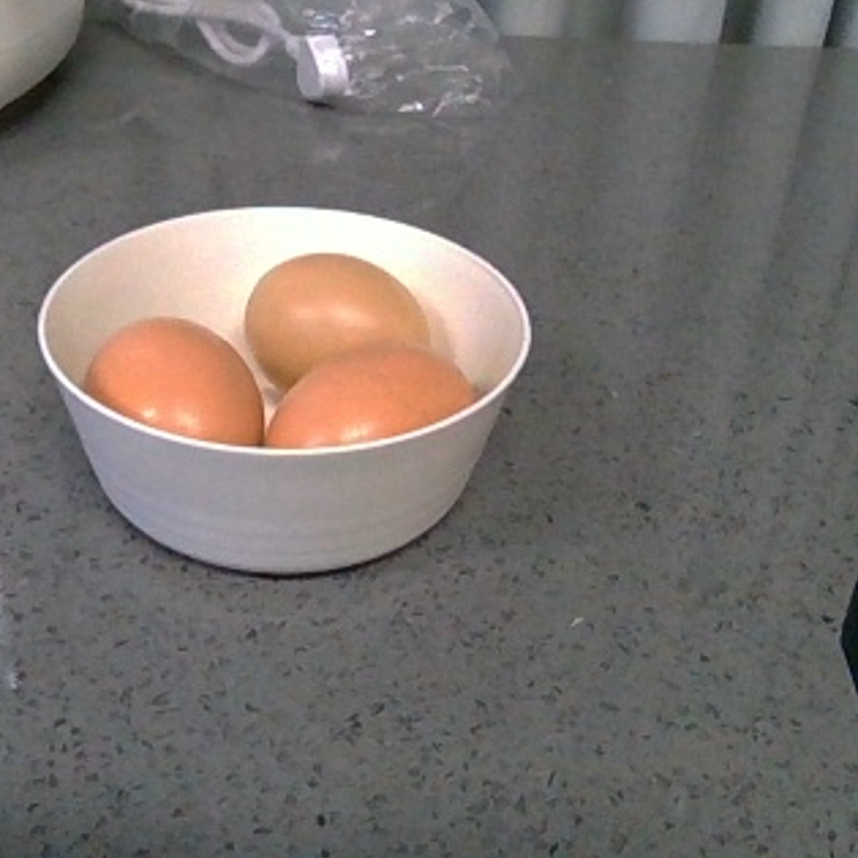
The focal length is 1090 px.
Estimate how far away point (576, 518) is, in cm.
27.5
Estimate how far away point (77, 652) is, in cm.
23.3
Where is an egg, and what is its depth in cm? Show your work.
Pixel: (167, 371)
Edge pixels: (100, 349), (263, 404)
Apparent span = √((263 - 100)² + (404 - 349)²) = 172 px
Real span ≈ 4.2 cm
Depth = focal length × real span / apparent span = 1090 × 4.2 / 172 = 26.6 cm
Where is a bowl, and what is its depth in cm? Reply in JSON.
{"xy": [246, 507], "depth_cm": 23.3}
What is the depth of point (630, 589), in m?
0.253
